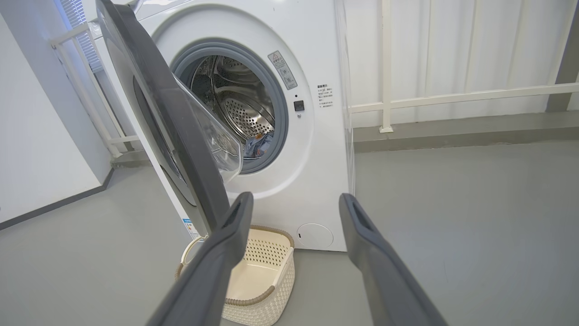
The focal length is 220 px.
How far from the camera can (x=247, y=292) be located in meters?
0.59

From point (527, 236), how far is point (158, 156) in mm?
1002

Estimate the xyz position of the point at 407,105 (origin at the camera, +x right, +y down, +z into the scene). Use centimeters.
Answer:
(61.4, -29.4, 114.3)

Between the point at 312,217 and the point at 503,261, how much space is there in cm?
47.6

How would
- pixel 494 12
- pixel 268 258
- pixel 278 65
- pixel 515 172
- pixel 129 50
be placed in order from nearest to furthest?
pixel 129 50 < pixel 278 65 < pixel 268 258 < pixel 515 172 < pixel 494 12

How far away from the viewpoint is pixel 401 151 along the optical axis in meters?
1.15

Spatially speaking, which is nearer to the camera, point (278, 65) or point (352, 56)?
point (278, 65)

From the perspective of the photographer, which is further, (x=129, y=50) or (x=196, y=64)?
(x=196, y=64)

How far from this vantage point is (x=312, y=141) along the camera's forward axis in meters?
0.50

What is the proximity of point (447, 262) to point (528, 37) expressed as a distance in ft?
3.65

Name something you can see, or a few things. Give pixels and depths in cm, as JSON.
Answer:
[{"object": "white railing", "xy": [452, 97], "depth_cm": 109.7}]

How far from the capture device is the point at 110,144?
176.9 cm

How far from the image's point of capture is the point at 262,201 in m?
0.61

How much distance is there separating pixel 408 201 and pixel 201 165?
774 millimetres

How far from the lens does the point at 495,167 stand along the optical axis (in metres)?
0.87

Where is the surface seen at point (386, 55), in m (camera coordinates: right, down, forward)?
(0.456, -0.501, 1.030)

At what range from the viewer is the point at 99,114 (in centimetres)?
171.3

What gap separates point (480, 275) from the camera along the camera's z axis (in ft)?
1.66
